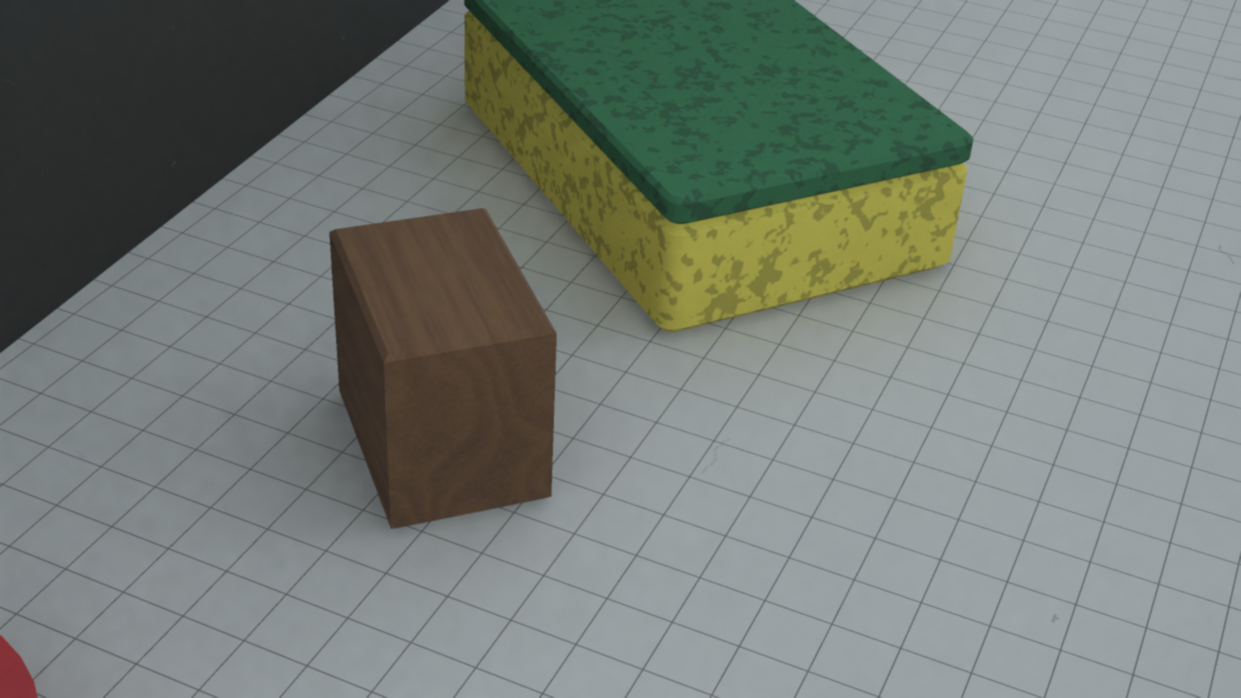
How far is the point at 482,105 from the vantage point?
0.400 m

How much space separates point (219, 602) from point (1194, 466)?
7.02 inches

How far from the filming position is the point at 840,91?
0.357 meters

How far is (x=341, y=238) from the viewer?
29.0 cm

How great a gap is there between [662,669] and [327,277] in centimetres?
12.7

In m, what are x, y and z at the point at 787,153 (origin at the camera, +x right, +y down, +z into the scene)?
(0.034, -0.039, 0.334)

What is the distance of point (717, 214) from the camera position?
0.322 metres

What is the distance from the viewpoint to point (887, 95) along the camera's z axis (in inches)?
14.05

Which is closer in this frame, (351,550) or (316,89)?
(351,550)

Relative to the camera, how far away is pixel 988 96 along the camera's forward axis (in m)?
0.431

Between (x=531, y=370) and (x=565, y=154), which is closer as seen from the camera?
(x=531, y=370)

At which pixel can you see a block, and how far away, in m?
[443, 365], 0.267 m

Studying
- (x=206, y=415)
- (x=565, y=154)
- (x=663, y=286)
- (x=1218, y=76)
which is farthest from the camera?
(x=1218, y=76)

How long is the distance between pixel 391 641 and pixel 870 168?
0.139 metres

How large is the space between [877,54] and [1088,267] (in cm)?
10.9

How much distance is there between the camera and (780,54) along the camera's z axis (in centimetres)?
37.1

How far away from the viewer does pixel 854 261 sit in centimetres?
34.7

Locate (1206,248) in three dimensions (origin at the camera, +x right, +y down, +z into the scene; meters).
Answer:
(0.133, -0.023, 0.374)
